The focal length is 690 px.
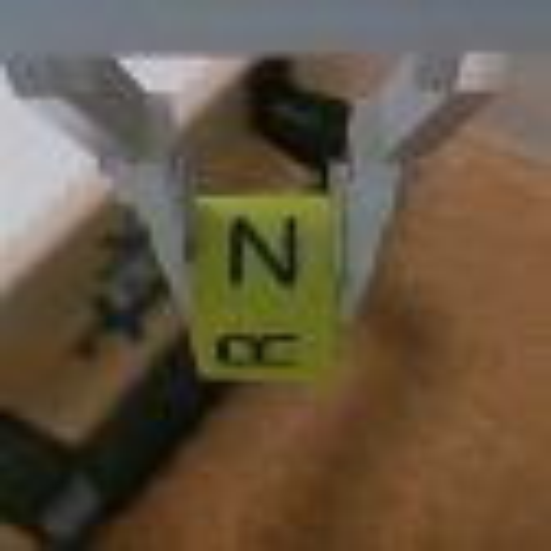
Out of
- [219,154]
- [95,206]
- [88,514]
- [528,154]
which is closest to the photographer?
[88,514]

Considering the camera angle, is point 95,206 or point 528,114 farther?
point 528,114

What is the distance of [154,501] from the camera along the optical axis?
378 millimetres

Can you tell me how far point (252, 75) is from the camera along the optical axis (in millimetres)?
309

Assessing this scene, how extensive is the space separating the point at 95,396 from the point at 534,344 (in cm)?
25.1

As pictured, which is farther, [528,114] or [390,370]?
[528,114]

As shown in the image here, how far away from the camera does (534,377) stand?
39.9 cm

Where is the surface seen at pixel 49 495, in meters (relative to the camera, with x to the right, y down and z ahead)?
(-0.077, 0.073, 0.230)

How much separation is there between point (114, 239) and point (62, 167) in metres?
0.035

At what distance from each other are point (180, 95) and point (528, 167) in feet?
0.928

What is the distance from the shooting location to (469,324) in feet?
1.377

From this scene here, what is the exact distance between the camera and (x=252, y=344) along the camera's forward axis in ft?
0.640

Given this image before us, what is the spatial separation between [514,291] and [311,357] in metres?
0.267

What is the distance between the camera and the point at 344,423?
39.3cm

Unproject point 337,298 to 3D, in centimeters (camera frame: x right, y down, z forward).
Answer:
(1.5, 0.6, 18.7)

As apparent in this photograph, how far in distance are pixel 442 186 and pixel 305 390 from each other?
0.175 metres

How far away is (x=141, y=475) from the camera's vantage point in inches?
9.42

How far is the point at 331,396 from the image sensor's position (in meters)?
0.402

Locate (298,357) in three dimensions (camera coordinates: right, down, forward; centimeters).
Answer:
(0.5, 2.3, 19.9)

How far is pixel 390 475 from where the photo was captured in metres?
0.376

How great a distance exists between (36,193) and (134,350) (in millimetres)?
102

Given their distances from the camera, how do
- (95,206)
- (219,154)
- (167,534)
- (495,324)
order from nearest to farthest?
1. (95,206)
2. (219,154)
3. (167,534)
4. (495,324)

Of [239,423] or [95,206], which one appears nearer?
[95,206]
